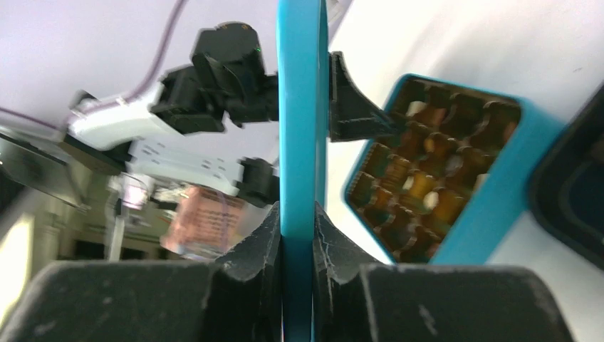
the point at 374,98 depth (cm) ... 52.5
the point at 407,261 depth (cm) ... 30.5
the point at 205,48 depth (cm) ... 30.2
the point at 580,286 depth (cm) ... 21.4
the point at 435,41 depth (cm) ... 42.4
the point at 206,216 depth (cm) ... 100.9
